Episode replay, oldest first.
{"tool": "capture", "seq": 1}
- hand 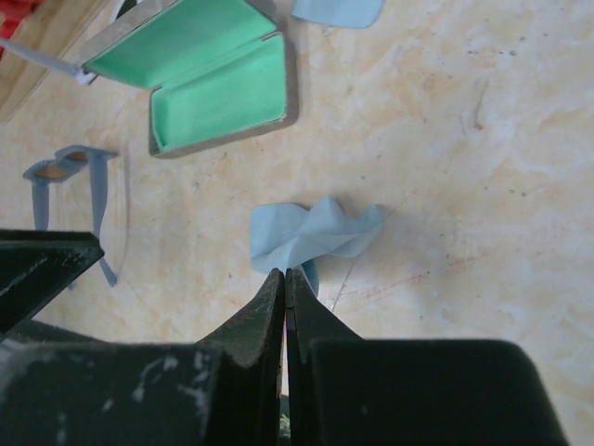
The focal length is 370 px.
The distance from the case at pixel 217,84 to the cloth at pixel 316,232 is 170 mm.
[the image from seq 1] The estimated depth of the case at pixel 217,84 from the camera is 315 mm.
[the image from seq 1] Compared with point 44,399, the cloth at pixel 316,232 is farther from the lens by 208 mm.
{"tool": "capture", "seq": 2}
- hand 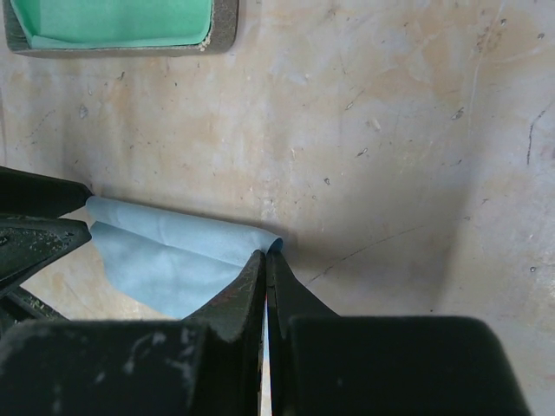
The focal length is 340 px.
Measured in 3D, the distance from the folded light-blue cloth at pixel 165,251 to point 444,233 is 141 mm.
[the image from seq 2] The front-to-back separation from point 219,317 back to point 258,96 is 64 mm.
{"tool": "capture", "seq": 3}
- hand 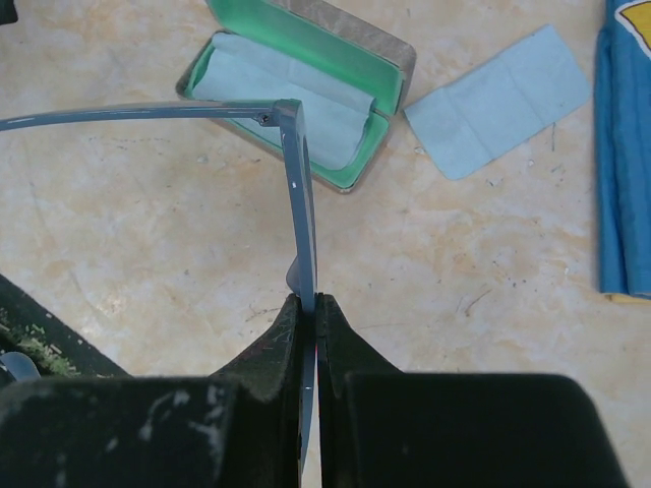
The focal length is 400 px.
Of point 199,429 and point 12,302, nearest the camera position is point 199,429.
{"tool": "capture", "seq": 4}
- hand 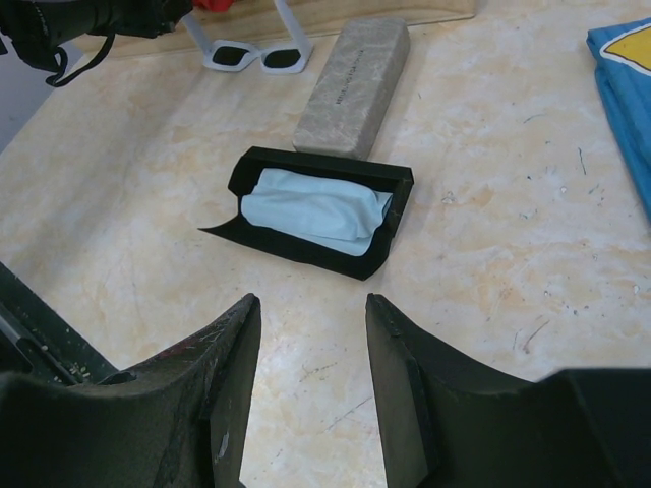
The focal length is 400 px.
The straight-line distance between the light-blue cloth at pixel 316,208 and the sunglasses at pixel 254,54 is 258 mm.
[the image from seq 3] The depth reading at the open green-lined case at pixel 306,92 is 302 mm.
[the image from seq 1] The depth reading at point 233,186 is 304 mm.
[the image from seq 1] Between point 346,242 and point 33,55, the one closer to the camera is point 346,242.
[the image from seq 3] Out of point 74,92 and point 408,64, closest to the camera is point 408,64.
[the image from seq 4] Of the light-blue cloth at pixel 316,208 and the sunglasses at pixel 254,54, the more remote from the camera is the sunglasses.
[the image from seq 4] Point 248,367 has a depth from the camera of 124 mm.
